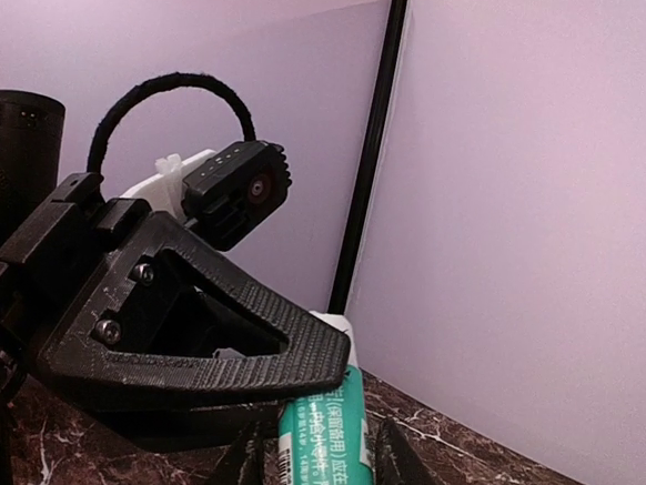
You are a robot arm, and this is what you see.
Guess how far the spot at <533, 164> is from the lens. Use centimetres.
about 62.0 centimetres
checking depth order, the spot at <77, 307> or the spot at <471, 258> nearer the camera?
the spot at <77, 307>
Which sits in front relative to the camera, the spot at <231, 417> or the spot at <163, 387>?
the spot at <163, 387>
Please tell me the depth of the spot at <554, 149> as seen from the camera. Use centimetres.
about 59.1 centimetres
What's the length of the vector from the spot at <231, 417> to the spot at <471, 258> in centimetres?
about 67.4 centimetres
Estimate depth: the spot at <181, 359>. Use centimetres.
about 8.8 centimetres
